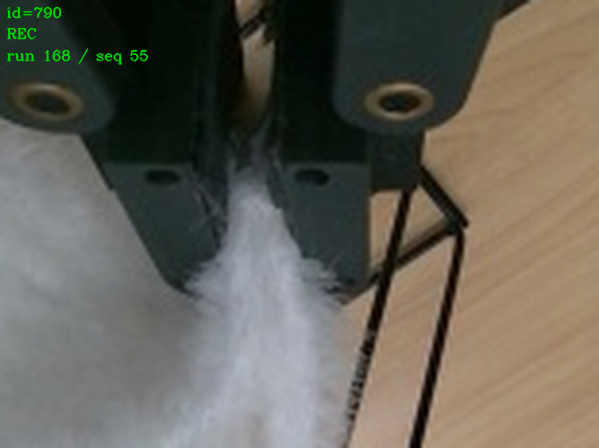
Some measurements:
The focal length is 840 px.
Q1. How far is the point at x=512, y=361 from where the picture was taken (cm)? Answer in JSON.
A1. {"estimate_cm": 31.2}

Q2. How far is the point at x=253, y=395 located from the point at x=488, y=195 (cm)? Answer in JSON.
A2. {"estimate_cm": 18.2}

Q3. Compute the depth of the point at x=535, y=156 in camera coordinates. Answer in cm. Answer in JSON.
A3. {"estimate_cm": 25.8}

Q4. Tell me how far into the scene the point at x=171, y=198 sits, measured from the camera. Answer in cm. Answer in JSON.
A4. {"estimate_cm": 8.1}

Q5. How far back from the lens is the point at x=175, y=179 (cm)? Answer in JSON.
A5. {"estimate_cm": 7.8}

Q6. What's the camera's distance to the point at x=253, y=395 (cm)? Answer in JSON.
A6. {"estimate_cm": 9.8}

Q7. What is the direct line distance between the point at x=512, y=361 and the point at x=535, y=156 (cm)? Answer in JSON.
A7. {"estimate_cm": 9.1}

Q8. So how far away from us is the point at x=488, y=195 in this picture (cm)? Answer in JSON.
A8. {"estimate_cm": 26.5}

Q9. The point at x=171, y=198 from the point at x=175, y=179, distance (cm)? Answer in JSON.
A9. {"estimate_cm": 0.3}

